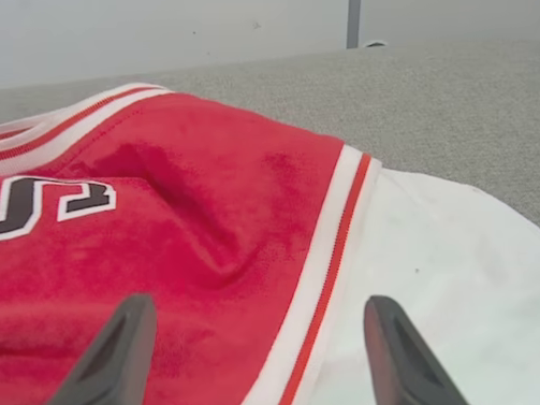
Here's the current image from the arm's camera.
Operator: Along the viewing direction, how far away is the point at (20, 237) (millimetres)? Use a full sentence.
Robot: From where the picture was taken, the point at (20, 237) is about 160 mm away.
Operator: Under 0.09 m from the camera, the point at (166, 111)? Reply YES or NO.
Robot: NO
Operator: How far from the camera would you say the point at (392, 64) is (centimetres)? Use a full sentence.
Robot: Measured from the camera, the point at (392, 64) is 35.8 cm away.
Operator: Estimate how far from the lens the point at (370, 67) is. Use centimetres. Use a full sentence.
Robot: Relative to the camera, the point at (370, 67) sits at a depth of 35.6 cm.
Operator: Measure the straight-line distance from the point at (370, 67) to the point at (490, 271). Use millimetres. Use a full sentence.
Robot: The distance from the point at (370, 67) to the point at (490, 271) is 203 mm.
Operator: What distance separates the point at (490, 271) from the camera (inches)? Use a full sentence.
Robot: The point at (490, 271) lies at roughly 7.4 in from the camera.
